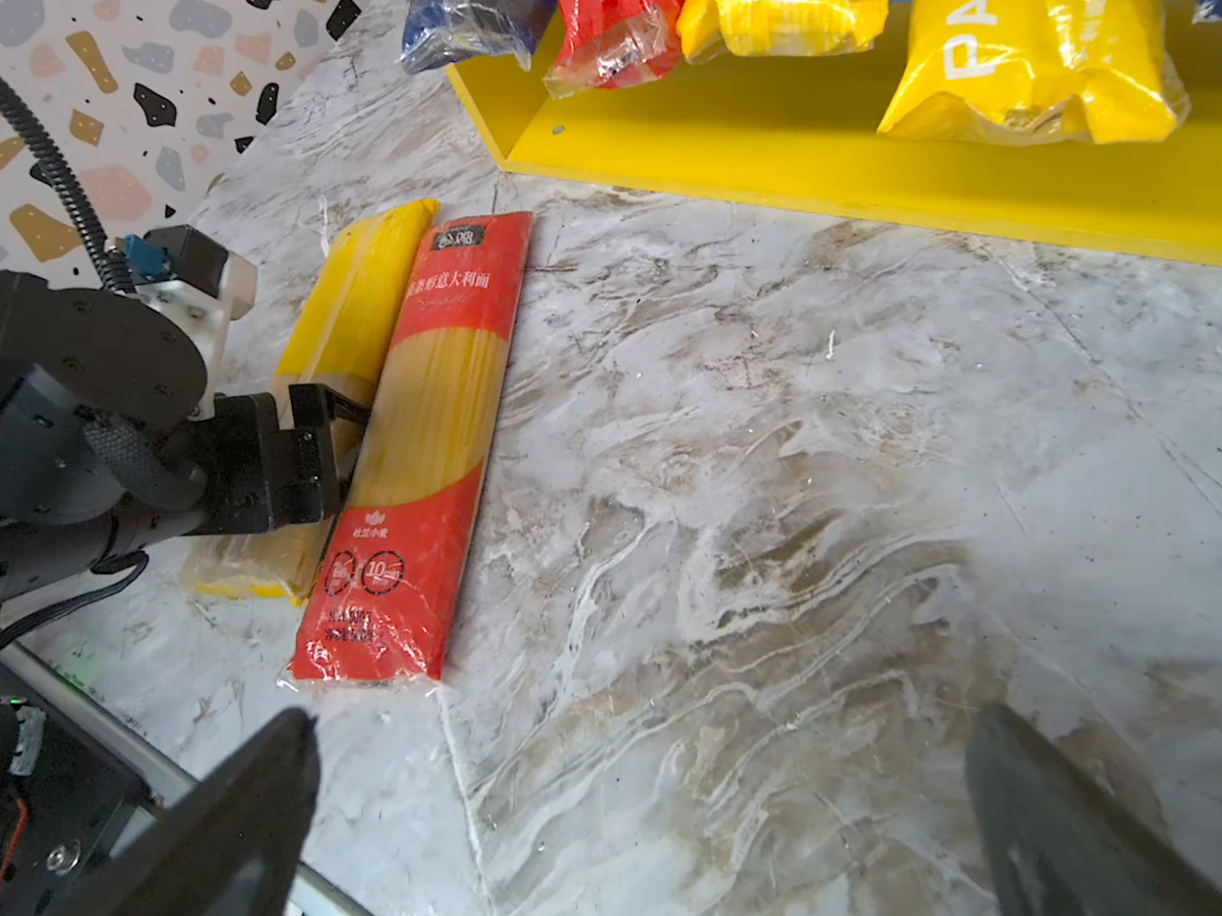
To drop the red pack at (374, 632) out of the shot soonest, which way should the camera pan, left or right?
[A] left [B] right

[B] right

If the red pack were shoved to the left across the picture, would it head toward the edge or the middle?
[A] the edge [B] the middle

[A] the edge

